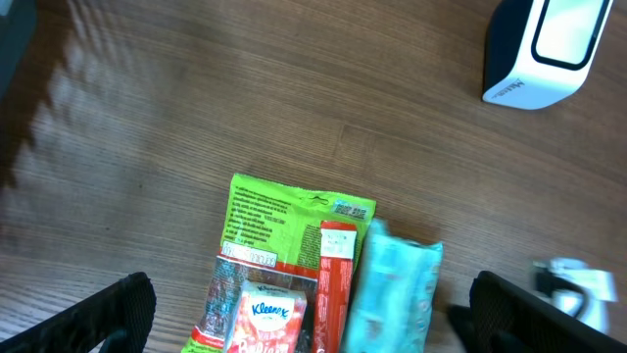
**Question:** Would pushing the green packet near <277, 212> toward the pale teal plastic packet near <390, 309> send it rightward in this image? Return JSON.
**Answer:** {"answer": "yes"}

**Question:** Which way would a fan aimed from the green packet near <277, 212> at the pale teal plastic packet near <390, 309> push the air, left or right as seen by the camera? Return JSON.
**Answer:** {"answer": "right"}

